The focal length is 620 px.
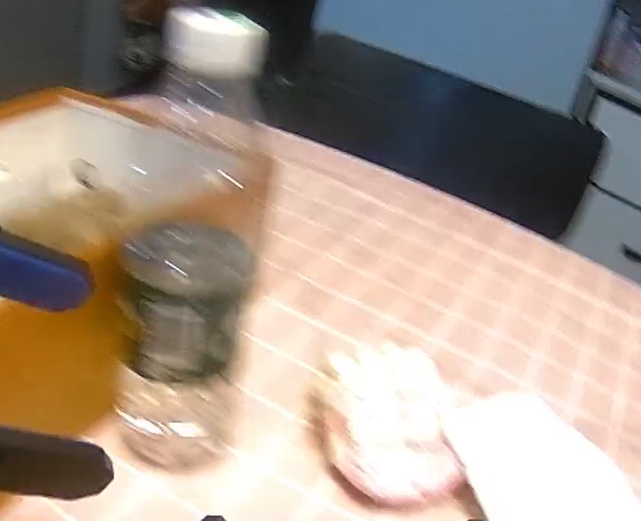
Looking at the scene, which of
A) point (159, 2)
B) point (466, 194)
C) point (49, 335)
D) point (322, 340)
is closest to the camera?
point (49, 335)

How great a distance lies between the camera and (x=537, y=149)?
0.693m

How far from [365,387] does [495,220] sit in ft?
1.251

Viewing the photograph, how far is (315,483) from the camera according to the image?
319 millimetres

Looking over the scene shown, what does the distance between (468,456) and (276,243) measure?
271 millimetres

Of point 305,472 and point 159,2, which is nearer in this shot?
point 305,472

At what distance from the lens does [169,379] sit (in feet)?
0.885

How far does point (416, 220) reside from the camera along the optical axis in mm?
626

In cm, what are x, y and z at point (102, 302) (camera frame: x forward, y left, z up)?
(27.6, 10.1, -1.7)

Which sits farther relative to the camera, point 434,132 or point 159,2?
point 159,2

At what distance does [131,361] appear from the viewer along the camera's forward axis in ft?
0.894

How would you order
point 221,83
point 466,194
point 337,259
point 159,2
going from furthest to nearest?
point 159,2 > point 466,194 > point 337,259 > point 221,83

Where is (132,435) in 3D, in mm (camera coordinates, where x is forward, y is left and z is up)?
(297, 96, -85)

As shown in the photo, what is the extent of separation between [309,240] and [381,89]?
11.83 inches

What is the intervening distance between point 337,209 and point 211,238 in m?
0.364

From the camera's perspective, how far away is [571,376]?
450mm

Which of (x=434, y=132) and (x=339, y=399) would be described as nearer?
(x=339, y=399)

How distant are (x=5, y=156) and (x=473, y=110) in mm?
517

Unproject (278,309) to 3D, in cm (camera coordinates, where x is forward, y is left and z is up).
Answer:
(45.3, 3.1, -3.5)

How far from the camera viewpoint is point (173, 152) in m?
0.231

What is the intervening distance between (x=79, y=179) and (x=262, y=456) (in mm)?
278

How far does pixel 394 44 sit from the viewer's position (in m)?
1.909

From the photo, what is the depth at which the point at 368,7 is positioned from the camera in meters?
1.900
